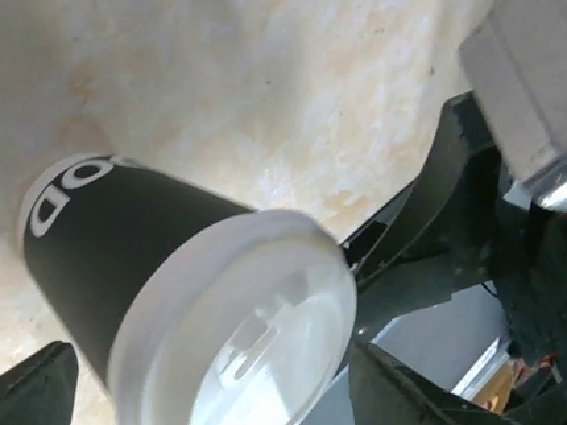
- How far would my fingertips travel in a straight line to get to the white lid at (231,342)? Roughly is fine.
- 0.01 metres from the fingertips.
